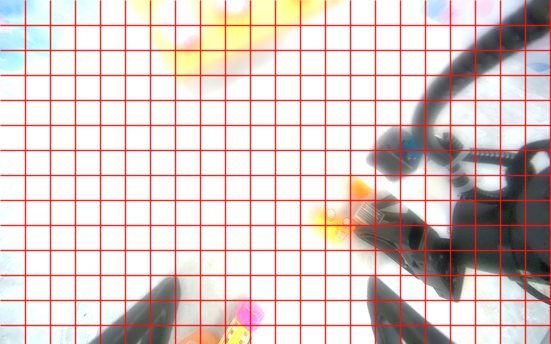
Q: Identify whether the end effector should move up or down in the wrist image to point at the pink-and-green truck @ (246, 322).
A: Down
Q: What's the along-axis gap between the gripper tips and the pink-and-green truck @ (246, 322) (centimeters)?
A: 6.2 cm
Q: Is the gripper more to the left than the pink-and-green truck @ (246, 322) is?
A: No
